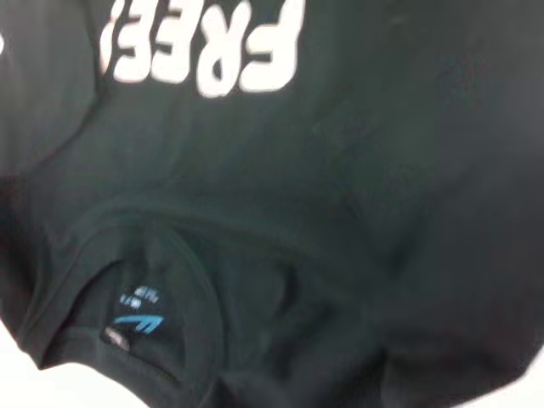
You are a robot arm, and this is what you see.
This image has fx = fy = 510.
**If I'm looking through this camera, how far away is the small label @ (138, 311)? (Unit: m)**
That's 0.319 m.

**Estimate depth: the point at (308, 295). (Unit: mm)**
The camera is 248 mm from the point at (308, 295).

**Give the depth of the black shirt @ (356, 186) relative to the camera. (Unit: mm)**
The depth is 237 mm.

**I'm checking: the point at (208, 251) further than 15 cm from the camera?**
yes

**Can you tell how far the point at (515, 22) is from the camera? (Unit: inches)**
That's 7.9 in.

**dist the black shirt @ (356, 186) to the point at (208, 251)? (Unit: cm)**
About 9.7 cm.

